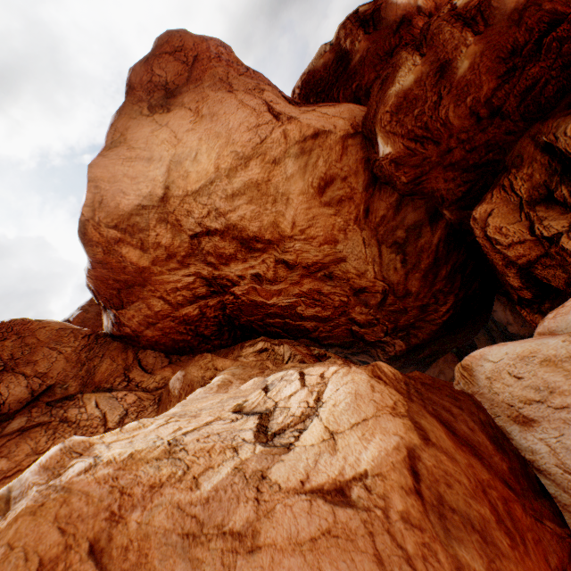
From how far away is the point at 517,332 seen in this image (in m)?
22.9

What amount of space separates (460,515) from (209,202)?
13355 millimetres

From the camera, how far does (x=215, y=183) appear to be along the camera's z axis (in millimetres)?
13219

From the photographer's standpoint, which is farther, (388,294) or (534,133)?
(388,294)

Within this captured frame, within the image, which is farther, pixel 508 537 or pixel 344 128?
pixel 344 128

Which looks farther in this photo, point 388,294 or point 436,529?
point 388,294

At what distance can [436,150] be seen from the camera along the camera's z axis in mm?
12586

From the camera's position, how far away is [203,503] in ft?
14.3

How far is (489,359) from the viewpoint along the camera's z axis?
6637 mm

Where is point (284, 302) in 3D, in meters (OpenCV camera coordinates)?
(-0.08, 1.01, 16.66)

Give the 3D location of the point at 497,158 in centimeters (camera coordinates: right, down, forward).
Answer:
(918, -551, 1238)

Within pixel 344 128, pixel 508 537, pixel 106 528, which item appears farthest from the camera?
pixel 344 128

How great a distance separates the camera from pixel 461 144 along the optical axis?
12141 millimetres

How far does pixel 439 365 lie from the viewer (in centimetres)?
2953

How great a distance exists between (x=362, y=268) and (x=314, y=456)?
1086 centimetres

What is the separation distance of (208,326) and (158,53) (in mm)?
17037

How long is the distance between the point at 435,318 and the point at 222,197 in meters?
13.8

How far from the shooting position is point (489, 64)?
10.4m

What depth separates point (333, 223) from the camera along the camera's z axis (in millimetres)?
14188

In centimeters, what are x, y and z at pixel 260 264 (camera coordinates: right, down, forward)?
(-129, -111, 1505)

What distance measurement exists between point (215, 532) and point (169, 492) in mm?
989

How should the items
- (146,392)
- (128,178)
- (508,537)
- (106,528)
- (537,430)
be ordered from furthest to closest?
(146,392)
(128,178)
(537,430)
(508,537)
(106,528)

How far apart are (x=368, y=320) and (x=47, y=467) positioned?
1516 cm
